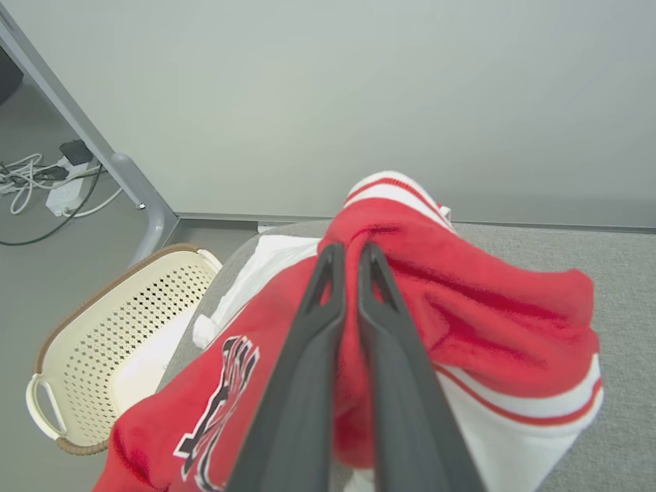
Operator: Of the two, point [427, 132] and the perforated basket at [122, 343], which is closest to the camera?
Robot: point [427, 132]
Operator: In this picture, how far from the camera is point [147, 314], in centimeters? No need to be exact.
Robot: ~63 centimeters
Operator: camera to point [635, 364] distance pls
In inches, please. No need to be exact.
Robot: ~9 inches
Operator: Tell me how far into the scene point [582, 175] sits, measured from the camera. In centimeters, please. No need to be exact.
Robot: ~51 centimeters
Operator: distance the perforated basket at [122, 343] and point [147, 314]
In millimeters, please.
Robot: ~57 millimeters
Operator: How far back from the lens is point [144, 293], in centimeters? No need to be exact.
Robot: ~62 centimeters
